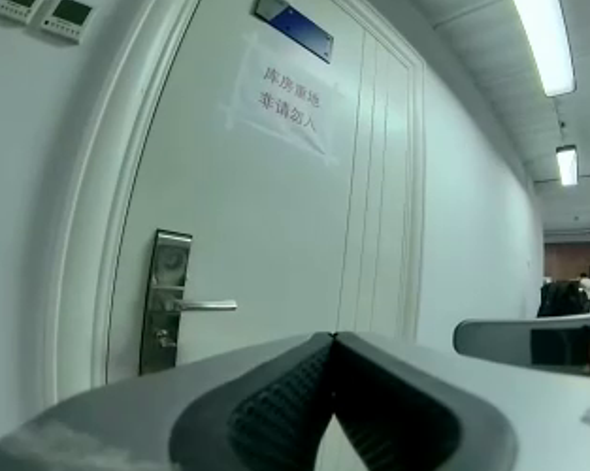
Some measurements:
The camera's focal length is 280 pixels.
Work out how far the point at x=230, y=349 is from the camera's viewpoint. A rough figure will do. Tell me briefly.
The range from the camera to the point at x=230, y=349 is 25 inches.
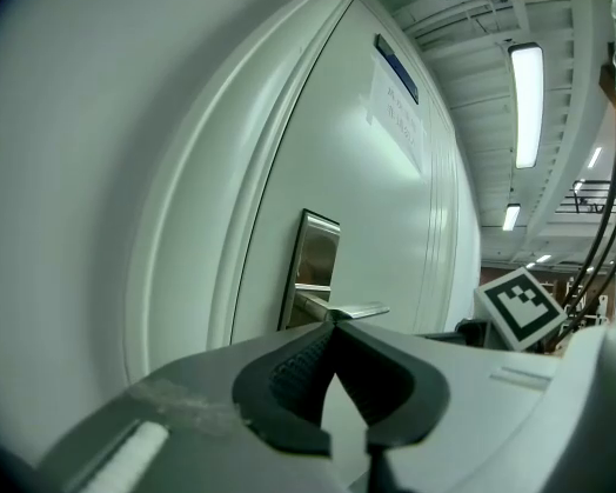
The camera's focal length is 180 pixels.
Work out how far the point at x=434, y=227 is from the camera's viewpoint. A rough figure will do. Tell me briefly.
The range from the camera to the point at x=434, y=227 is 22 inches.
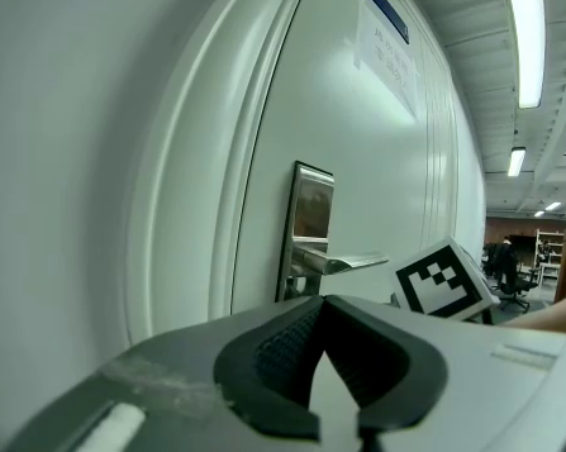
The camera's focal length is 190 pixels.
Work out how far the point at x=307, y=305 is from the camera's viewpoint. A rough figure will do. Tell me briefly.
The range from the camera to the point at x=307, y=305 is 4 inches.
